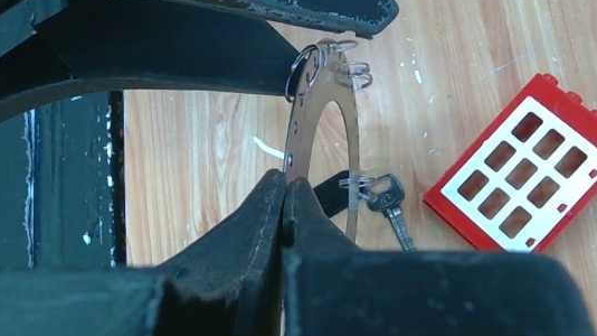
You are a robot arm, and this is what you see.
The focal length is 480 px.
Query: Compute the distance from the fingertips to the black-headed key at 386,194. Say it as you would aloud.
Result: Six inches
